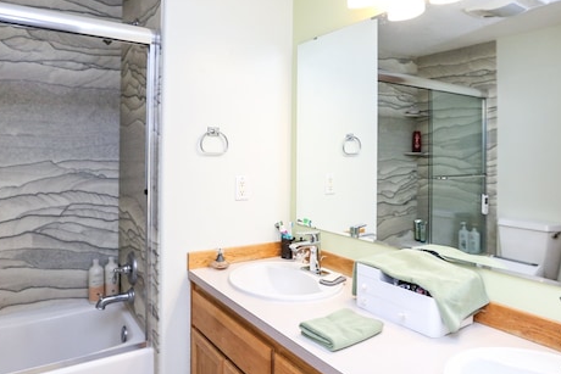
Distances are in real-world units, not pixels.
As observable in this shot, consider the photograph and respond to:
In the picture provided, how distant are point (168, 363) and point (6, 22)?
62.5 inches

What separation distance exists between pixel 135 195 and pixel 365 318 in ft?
4.58

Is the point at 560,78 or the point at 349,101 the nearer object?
the point at 560,78

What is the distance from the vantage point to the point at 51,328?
6.78ft

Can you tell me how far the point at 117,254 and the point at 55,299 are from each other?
438mm

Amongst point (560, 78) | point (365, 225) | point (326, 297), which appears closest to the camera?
point (560, 78)

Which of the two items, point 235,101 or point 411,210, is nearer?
point 411,210

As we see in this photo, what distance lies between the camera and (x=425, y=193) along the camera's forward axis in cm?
150

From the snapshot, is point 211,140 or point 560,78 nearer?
point 560,78

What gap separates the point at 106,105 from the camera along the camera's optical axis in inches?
92.3

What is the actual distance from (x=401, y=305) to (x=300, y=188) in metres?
0.94

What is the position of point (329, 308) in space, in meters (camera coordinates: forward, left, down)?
(1.35, -0.17, 0.43)

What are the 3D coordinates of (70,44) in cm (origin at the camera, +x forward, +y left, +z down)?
(221, 129, -87)

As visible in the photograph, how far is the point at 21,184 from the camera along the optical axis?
2096 mm

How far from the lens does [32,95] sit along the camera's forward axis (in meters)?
2.11

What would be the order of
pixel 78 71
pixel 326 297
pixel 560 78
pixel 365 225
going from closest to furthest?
pixel 560 78 → pixel 326 297 → pixel 365 225 → pixel 78 71

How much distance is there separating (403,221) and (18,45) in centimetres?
226

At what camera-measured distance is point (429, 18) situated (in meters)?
1.45

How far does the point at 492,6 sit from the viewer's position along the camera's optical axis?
1.27 m

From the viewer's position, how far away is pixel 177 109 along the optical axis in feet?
5.54

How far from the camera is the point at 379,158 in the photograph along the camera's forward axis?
1.65 meters

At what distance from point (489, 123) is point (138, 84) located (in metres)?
1.64

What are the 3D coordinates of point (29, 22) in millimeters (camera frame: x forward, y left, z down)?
(1405, 979, -642)
